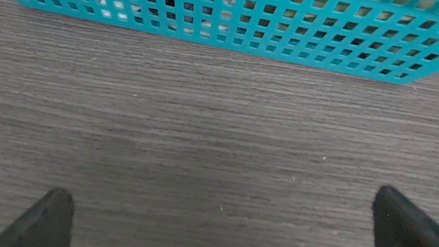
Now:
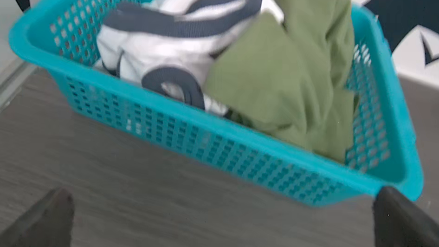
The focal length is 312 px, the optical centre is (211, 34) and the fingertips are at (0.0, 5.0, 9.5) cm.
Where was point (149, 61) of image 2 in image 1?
out of view
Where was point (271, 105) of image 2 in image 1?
out of view
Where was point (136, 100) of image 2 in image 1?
out of view
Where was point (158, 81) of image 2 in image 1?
out of view
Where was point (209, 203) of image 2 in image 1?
[248, 101]
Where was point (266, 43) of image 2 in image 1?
out of view
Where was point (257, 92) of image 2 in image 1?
out of view
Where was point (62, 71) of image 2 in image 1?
out of view
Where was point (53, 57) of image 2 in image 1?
out of view
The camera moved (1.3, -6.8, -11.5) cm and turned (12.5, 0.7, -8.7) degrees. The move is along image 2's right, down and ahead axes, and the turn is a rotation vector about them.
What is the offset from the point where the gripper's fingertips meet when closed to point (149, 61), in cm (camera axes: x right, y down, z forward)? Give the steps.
Match in image 1: out of view, so can't triangulate
Depth by eye ≈ 26.6 cm
Right of the camera = (x - centre x) × depth / focal length = (149 - 211) × 26.6 / 312 = -5.3 cm
Down from the camera = (y - centre y) × depth / focal length = (61 - 34) × 26.6 / 312 = 2.3 cm
From the fingertips = (right, down, depth) - fingertips = (-5.3, 2.3, 26.6) - (0.0, 5.0, 9.5) = (-5.3, -2.7, 17.1) cm
Between the fingers? no
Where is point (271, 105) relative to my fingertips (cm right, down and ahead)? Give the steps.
Match in image 1: out of view, so can't triangulate
Depth by eye ≈ 26.6 cm
Right of the camera ≈ 5.1 cm
Down from the camera ≈ 5.7 cm
From the fingertips = (right, down, depth) - fingertips = (5.1, 5.7, 26.6) - (0.0, 5.0, 9.5) = (5.1, 0.7, 17.1) cm
Between the fingers? no
